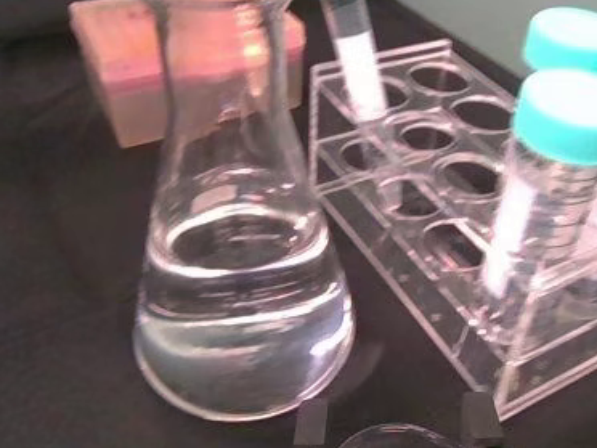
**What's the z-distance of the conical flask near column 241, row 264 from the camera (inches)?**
Its depth is about 8.0 inches.

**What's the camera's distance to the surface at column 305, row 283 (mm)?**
About 215 millimetres from the camera.

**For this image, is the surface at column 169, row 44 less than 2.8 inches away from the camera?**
No

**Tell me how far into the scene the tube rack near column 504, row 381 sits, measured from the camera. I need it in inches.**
Somewhere near 8.6 inches.

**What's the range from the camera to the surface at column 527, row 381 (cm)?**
23.7 centimetres, roughly.

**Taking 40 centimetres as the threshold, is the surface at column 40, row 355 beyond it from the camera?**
No

